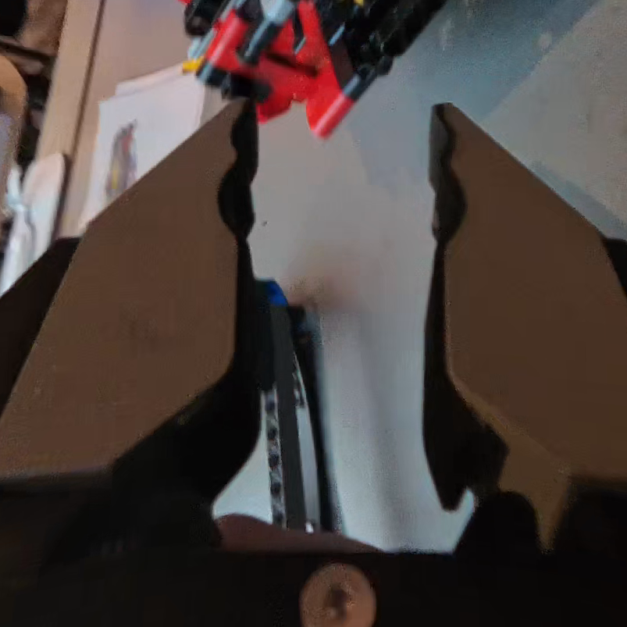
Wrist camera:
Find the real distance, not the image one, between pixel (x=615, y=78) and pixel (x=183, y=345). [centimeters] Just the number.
12.3

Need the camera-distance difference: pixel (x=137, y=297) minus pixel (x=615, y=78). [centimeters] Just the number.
-5.4

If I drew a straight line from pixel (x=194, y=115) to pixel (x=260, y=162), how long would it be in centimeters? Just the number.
9.2

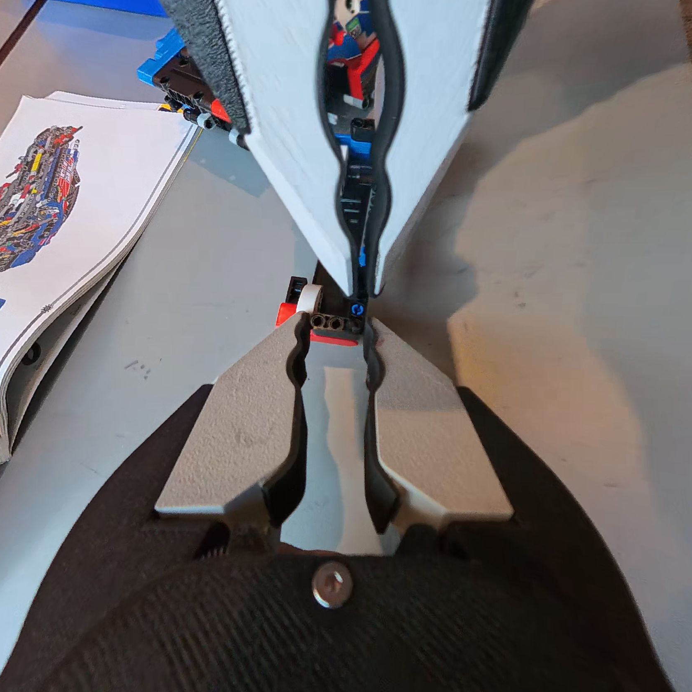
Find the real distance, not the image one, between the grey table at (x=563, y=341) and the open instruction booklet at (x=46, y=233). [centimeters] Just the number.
32.2

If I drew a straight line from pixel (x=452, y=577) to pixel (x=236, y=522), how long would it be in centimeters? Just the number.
3.9

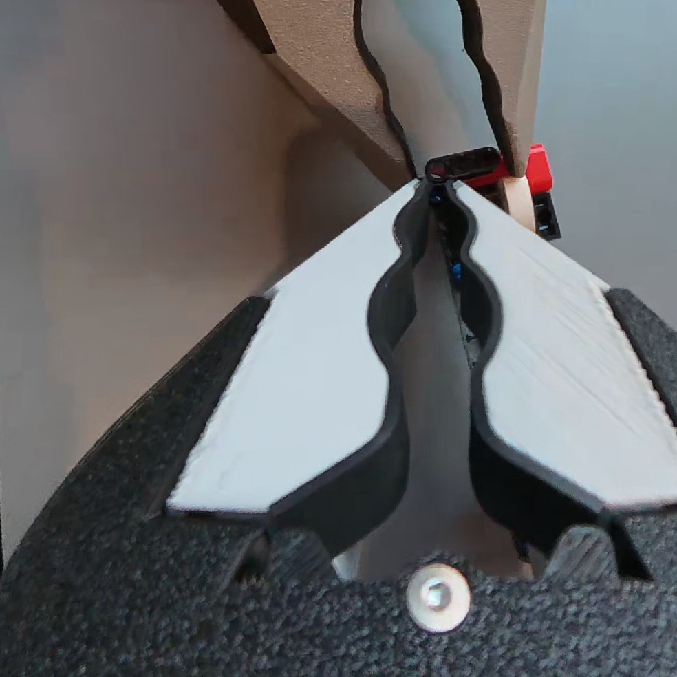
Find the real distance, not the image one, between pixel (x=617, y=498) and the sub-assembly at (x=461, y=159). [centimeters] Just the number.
12.2

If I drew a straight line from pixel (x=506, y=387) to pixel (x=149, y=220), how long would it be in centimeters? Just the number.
15.7

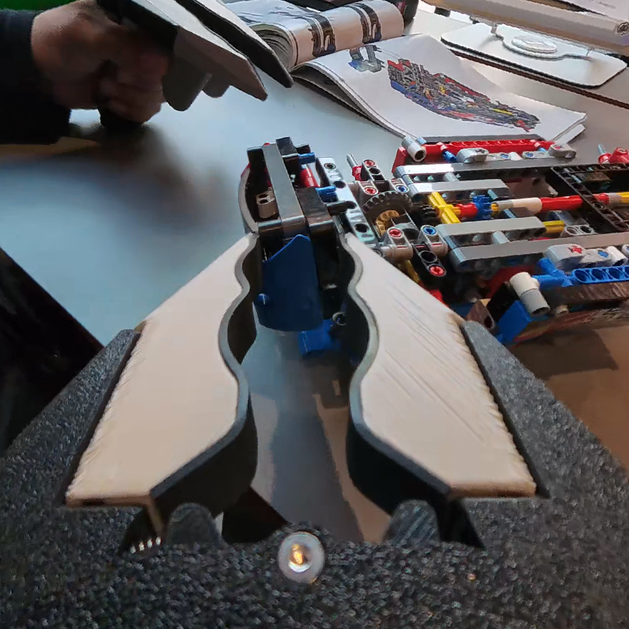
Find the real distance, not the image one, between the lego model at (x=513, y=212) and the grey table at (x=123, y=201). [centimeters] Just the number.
24.0

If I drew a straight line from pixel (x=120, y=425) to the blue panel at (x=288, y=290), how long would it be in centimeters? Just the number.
8.4

